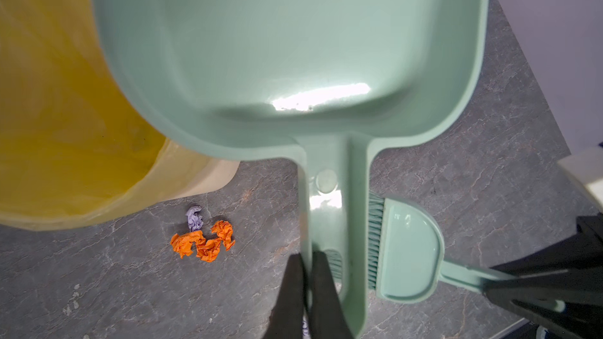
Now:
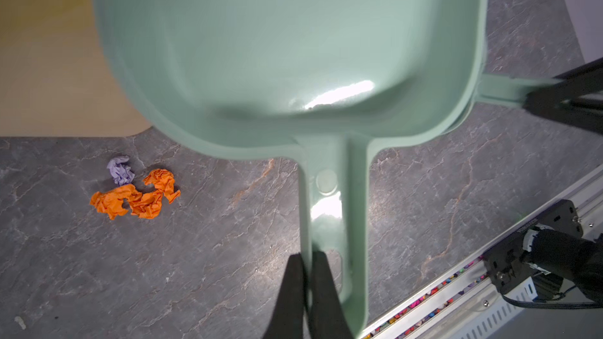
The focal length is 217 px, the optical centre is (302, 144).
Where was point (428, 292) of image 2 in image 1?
out of view
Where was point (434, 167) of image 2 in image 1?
[447, 247]
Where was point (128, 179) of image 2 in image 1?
[199, 226]
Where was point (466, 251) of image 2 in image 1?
[480, 336]
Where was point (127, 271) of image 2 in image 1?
[180, 307]
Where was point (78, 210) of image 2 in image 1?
[155, 246]
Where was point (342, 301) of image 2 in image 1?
moved
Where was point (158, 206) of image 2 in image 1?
[217, 251]
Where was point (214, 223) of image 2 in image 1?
[257, 273]
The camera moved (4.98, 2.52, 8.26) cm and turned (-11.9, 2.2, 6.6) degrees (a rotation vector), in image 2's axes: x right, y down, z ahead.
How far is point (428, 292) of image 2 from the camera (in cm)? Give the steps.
Same point in image 1: out of view, so can't triangulate
Depth ≈ 34.9 cm
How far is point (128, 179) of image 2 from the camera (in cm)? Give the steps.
Same point in image 1: (199, 226)
Lens distortion: small
Corrected for the turn = (199, 226) rotated by (11.9, -2.2, -6.6) degrees = (202, 190)
Parallax in x = 202 − 128 = 74 px
Pixels from centre = 202 − 302 = -100 px
Depth = (focal length × move right − pixels from centre × move ahead) / parallax = (217 × 4.98 − (-100) × 8.26) / 74 = (1080.66 − (-826)) / 74 = 1906.66 / 74 = 25.8 cm
